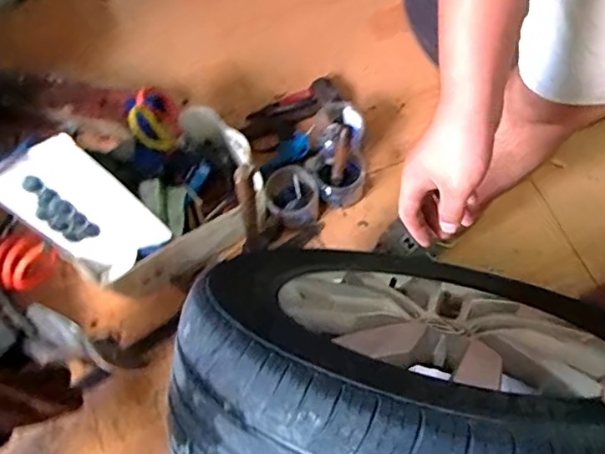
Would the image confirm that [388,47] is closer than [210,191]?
No

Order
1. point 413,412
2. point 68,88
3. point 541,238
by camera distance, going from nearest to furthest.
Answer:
point 413,412, point 541,238, point 68,88

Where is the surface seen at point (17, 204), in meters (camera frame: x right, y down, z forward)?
(-0.476, -0.038, 0.947)

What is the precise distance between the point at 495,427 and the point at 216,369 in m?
0.243

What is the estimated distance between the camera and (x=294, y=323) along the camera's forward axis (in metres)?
0.574

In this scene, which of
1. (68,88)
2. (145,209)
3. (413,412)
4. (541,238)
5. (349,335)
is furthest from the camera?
(68,88)

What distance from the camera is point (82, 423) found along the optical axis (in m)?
1.030

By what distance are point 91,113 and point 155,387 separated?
1.899ft

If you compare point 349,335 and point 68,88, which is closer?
point 349,335

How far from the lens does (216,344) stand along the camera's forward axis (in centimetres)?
50.0

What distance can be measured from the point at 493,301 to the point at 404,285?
14.8 centimetres

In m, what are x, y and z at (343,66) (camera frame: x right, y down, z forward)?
(0.098, -0.380, 1.275)

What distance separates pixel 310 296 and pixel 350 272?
18.3cm

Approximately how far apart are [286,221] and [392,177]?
247 millimetres

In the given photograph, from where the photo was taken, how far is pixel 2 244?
1006 millimetres

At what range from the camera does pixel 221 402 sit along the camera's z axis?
0.473 meters

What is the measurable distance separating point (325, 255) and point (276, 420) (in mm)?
471

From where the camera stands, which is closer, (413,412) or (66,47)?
(413,412)

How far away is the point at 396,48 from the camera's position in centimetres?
129.4

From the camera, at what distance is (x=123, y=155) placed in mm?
1082

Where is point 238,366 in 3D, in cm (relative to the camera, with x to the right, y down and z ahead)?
(-5.4, 11.9, 46.5)

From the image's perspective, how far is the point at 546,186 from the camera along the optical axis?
110.1 centimetres

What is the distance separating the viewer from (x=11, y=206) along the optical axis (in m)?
0.940
